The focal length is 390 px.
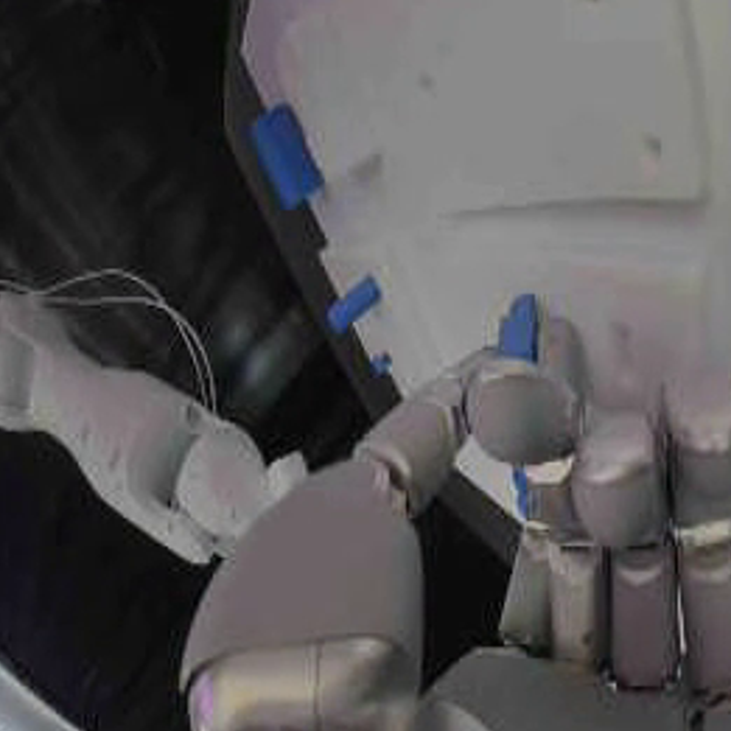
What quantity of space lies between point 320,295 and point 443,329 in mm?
368

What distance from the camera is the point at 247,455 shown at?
14.63 inches

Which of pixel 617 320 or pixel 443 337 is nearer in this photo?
pixel 617 320

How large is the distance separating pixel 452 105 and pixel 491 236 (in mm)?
46

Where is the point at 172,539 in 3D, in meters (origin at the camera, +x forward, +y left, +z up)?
(0.340, 0.193, -0.122)

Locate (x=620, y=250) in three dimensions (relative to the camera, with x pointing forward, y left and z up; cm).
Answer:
(9.3, -7.1, 3.0)

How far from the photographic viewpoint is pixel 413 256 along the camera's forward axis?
217mm

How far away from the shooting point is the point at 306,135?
0.263 metres

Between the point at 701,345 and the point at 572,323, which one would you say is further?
the point at 572,323

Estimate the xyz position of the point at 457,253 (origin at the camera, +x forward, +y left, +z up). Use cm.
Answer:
(17.4, -4.1, 4.3)

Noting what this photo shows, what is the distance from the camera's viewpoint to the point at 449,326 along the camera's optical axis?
20.9 cm

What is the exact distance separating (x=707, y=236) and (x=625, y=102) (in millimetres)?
33

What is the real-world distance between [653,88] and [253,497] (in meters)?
0.367

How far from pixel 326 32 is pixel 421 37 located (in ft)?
0.261

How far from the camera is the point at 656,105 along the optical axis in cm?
5.9

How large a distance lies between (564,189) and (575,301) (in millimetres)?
31

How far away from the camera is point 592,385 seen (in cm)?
12.1

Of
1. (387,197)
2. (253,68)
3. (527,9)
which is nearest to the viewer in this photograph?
(527,9)

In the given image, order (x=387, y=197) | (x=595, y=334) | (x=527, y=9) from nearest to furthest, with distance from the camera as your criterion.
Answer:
(x=527, y=9) < (x=595, y=334) < (x=387, y=197)

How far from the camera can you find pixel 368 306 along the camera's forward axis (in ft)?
0.855

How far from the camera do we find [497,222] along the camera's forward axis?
140mm

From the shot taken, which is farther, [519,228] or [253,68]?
[253,68]

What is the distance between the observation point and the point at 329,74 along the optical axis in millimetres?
188
